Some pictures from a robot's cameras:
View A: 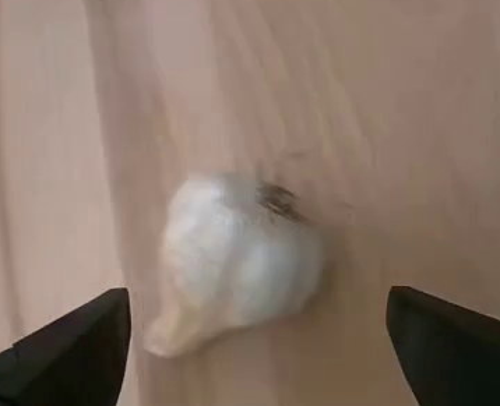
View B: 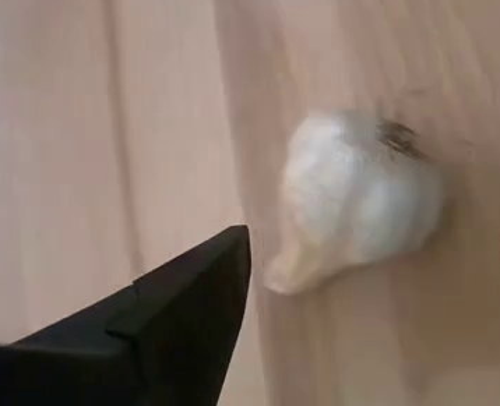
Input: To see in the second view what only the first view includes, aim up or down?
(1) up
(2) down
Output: 1
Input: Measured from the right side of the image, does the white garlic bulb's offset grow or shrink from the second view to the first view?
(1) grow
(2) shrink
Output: 1
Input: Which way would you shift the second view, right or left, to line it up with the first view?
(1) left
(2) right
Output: 1
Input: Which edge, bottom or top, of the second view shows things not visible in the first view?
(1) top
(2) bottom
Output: 2
